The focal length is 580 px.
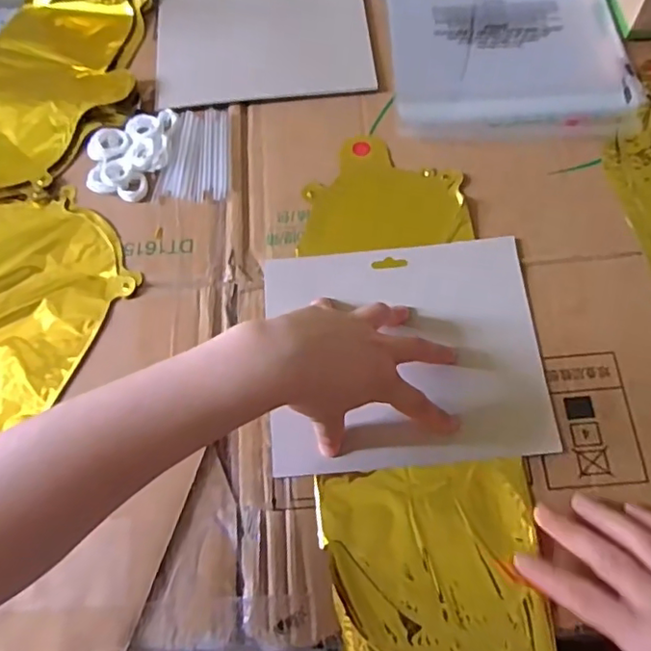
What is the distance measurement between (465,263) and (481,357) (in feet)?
0.248

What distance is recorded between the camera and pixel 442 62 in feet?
1.729

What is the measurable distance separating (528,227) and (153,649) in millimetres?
394

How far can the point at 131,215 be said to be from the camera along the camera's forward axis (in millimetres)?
477

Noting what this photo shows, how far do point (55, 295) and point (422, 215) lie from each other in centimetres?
29.1

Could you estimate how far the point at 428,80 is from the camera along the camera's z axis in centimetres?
51.8

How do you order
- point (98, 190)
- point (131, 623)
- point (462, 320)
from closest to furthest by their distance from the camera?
point (131, 623) < point (462, 320) < point (98, 190)

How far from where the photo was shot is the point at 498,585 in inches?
14.14

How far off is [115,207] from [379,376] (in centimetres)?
27.5

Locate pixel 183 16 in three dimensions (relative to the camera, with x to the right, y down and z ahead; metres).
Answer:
(-0.139, -0.302, 0.571)

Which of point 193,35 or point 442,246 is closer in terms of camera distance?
point 442,246

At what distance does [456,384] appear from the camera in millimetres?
412

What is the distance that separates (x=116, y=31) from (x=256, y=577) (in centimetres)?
51.2

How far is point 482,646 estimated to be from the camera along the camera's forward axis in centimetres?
34.8

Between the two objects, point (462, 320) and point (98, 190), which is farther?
point (98, 190)

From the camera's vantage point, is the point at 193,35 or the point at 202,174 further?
the point at 193,35

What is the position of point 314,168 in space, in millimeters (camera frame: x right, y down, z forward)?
(-9, -131, 487)

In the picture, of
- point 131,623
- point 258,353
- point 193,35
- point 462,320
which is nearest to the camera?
point 258,353

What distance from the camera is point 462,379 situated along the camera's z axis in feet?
1.356

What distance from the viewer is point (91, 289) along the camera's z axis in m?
0.450

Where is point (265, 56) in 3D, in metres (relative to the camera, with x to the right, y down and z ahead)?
(-0.061, -0.272, 0.589)

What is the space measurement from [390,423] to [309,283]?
12.1cm

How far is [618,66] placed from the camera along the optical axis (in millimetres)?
515
